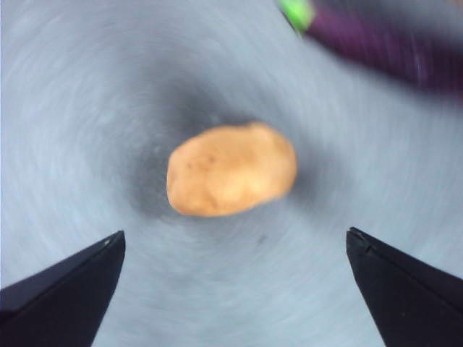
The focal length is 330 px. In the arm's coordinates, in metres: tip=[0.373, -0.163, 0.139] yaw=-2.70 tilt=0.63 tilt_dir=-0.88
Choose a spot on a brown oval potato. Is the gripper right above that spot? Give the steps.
Brown oval potato: pixel (230, 169)
Spot straight below the gripper: (267, 248)
Gap right in the image: about -0.017 m
Gap up in the image: about 0.049 m
Image right, in the arm's axes = (cos(yaw), sin(yaw)) = (cos(-2.70), sin(-2.70)) = (-0.904, -0.427)
Image up, in the arm's axes = (-sin(yaw), cos(yaw)) = (0.427, -0.904)
Move = gap right * image right + gap up * image up = -0.017 * (-0.904, -0.427) + 0.049 * (0.427, -0.904) = (0.036, -0.037) m
Goal = tip + move = (0.373, -0.163) + (0.036, -0.037) = (0.409, -0.200) m
Length of the move = sqrt(0.036^2 + (-0.037)^2) = 0.052 m
Lined up (within 0.02 m)? 0.052 >= 0.02, so no
